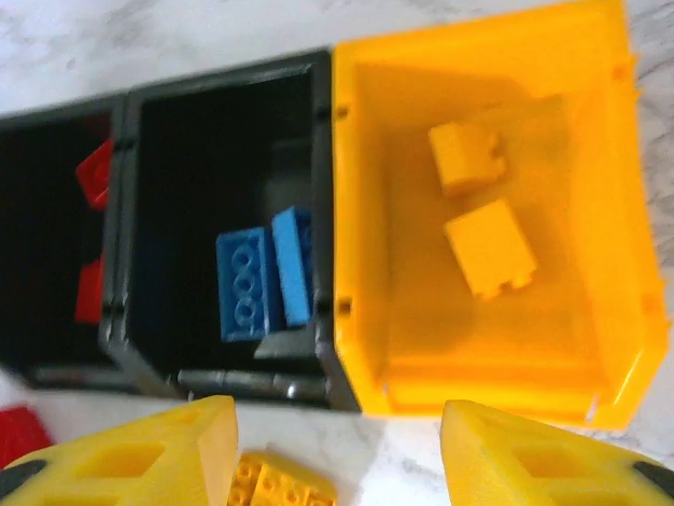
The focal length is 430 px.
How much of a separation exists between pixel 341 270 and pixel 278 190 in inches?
4.71

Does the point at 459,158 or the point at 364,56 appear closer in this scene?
the point at 364,56

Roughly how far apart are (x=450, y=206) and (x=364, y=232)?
7.5 centimetres

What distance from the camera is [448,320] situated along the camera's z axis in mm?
241

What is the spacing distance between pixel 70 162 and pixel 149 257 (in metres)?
0.12

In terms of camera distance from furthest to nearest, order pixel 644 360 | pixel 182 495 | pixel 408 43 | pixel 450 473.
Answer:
1. pixel 408 43
2. pixel 644 360
3. pixel 450 473
4. pixel 182 495

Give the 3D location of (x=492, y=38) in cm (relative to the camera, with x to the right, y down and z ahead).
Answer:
(6.7, -9.2, 18.1)

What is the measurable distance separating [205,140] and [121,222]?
0.09 meters

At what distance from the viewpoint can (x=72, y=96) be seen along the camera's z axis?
0.36 meters

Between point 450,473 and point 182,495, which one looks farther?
point 450,473

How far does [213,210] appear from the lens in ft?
0.96

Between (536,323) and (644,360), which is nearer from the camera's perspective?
(644,360)

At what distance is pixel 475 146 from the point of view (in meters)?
0.23

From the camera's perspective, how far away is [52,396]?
1.069 feet

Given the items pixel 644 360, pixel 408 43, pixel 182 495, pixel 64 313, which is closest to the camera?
pixel 182 495

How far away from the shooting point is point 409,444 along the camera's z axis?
242 millimetres

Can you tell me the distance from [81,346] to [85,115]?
0.573 feet

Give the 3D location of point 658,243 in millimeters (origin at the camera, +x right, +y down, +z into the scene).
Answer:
(167, -5, 218)

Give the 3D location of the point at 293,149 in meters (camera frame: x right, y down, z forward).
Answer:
(-0.029, -0.070, 0.285)

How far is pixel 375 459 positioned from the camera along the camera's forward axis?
0.809 feet

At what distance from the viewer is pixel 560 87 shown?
210 mm

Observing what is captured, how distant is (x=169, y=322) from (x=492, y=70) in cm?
21.7

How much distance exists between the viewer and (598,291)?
0.18 m
